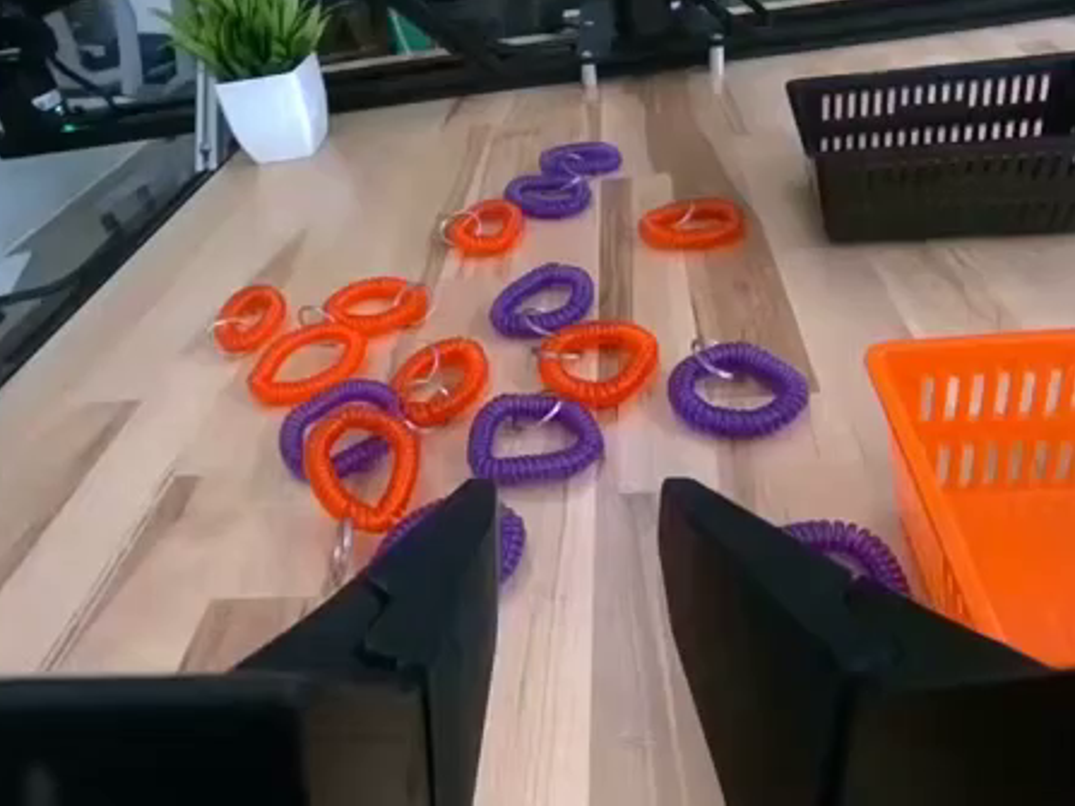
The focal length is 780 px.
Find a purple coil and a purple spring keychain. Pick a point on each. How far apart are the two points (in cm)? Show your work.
Purple coil: at (515, 407), depth ≈ 31.9 cm
Purple spring keychain: at (520, 323), depth ≈ 37.2 cm
Difference in the image plane ≈ 3.8 cm
Depth difference = 37.2 - 31.9 = 5.3 cm
Total distance = √(difference in the image plane² + depth difference²) = √(3.8² + 5.3²) = 6.5 cm
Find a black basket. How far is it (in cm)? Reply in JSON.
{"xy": [1013, 145], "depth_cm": 33.9}
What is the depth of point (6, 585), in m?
0.29
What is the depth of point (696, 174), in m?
0.49
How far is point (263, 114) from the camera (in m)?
0.61
